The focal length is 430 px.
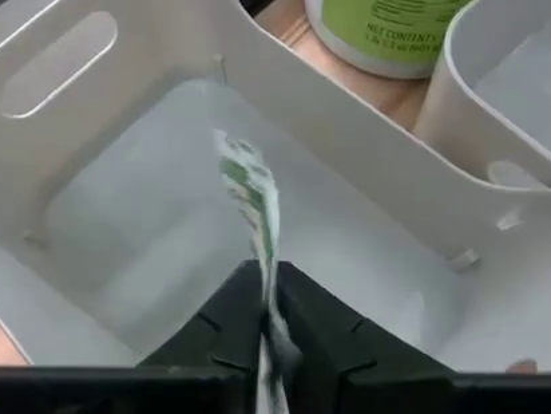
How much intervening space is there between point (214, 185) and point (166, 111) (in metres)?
0.048

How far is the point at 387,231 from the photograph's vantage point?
20.0 centimetres

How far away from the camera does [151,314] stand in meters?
0.187

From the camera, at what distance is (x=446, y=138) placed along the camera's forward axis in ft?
0.516

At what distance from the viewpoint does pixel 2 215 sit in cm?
17.1

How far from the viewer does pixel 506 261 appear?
0.513 ft

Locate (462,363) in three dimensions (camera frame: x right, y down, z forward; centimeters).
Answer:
(6.9, 5.9, 16.9)

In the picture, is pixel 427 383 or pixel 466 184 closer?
pixel 427 383

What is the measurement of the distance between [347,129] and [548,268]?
0.268 ft

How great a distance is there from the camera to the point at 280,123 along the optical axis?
214 millimetres

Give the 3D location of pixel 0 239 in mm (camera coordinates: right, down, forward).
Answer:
(-108, 13, 159)

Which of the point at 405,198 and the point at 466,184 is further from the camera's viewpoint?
the point at 405,198

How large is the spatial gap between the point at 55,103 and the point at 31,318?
0.092 meters

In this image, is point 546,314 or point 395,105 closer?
point 546,314

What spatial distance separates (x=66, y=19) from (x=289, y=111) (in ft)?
0.323

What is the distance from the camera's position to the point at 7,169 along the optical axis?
0.565 feet

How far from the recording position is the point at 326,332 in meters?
0.071

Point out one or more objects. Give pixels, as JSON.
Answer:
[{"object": "narrow green-white packet", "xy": [254, 202]}]
